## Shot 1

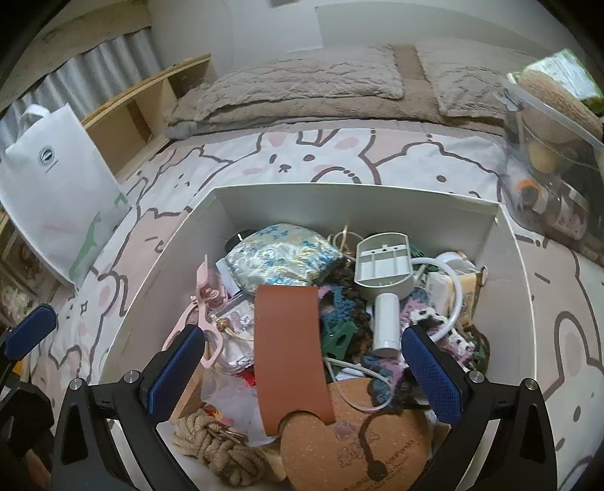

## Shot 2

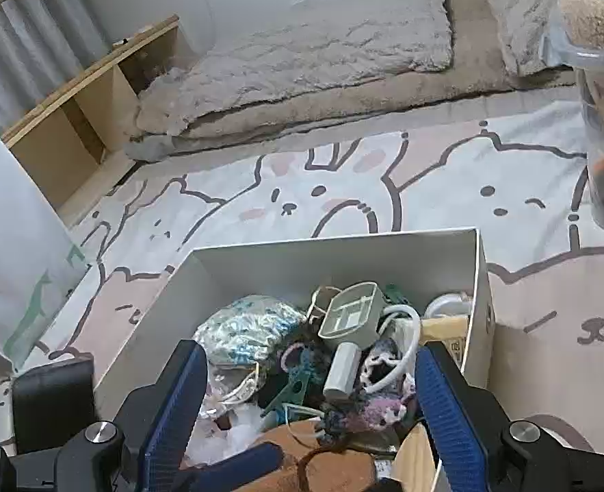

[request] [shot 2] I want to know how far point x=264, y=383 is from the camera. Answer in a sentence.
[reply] Measured from the camera, point x=264, y=383 is 13.3 inches away.
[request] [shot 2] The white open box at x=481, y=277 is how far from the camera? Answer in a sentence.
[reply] From where the picture was taken, the white open box at x=481, y=277 is about 10.9 inches away.
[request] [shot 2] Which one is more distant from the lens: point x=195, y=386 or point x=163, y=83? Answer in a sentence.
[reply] Of point x=195, y=386 and point x=163, y=83, the camera is farther from point x=163, y=83.
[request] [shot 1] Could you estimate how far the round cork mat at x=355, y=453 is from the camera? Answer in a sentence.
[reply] The distance from the camera to the round cork mat at x=355, y=453 is 4.0 inches.
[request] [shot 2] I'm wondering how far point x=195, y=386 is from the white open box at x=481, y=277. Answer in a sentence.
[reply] Measured point to point, the white open box at x=481, y=277 and point x=195, y=386 are 9.1 inches apart.
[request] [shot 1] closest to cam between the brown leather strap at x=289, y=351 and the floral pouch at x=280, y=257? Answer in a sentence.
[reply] The nearer to the camera, of the brown leather strap at x=289, y=351 and the floral pouch at x=280, y=257, is the brown leather strap.
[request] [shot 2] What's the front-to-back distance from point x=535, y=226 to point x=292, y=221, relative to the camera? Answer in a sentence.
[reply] Depth-wise, point x=292, y=221 exceeds point x=535, y=226 by 8.2 inches.
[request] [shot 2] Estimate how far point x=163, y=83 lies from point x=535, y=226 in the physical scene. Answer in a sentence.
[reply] Between point x=535, y=226 and point x=163, y=83, the distance is 42.8 inches.
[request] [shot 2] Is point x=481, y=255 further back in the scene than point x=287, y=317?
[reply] No.
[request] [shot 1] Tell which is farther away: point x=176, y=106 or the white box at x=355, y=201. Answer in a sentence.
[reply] Measured from the camera, the farther of point x=176, y=106 and the white box at x=355, y=201 is point x=176, y=106.
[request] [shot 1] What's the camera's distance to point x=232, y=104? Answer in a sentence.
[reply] From where the picture was taken, point x=232, y=104 is about 23.0 inches away.
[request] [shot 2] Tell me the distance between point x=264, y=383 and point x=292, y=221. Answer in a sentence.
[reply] In the real scene, point x=264, y=383 and point x=292, y=221 are separated by 12.7 inches, point to point.
